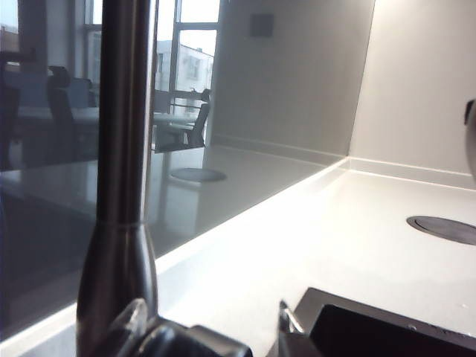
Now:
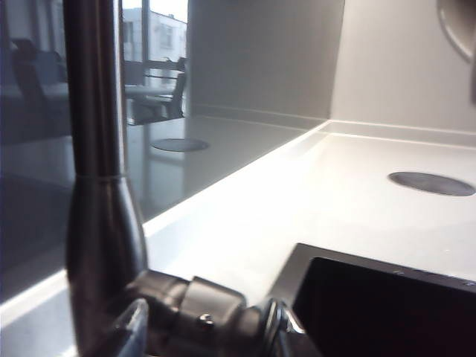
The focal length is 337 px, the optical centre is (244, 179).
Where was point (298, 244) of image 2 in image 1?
[310, 288]
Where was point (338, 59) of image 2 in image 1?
[357, 99]
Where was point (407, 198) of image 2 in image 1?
[426, 244]
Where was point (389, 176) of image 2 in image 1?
[407, 221]
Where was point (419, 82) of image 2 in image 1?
[440, 124]
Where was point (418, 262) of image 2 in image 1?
[436, 317]
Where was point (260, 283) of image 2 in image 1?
[270, 330]
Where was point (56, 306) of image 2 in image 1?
[63, 342]
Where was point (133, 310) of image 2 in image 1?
on the gripper
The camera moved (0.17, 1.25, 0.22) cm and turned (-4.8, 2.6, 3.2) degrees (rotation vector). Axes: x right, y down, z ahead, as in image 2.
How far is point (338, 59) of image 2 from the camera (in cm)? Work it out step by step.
In image 1: (357, 99)
Lens distortion: small
With the camera's turn undone = (357, 99) rotated by (4.8, -2.6, -3.2) degrees = (337, 64)
Shift in y = 64 - 59 = 5 px, too small to triangulate
Depth ≈ 119.6 cm
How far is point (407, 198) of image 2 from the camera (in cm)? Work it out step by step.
In image 1: (426, 244)
Lens distortion: small
With the camera's turn undone = (426, 244) rotated by (4.8, -2.6, -3.2) degrees = (407, 205)
Shift in y = 205 - 198 = 7 px, too small to triangulate
Depth ≈ 61.8 cm
